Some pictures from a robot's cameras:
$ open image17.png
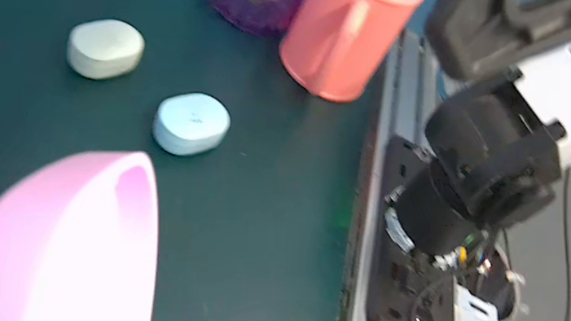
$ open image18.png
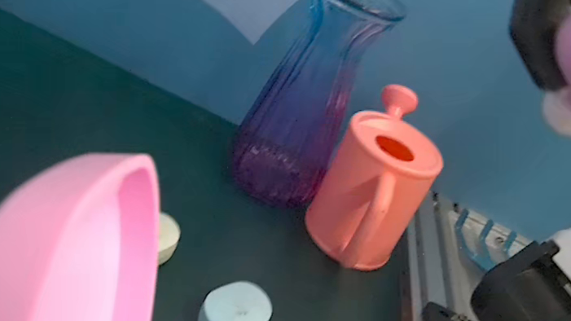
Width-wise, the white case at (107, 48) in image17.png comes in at 2.4 in.
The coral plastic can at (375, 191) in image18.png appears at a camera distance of 19.5 in.
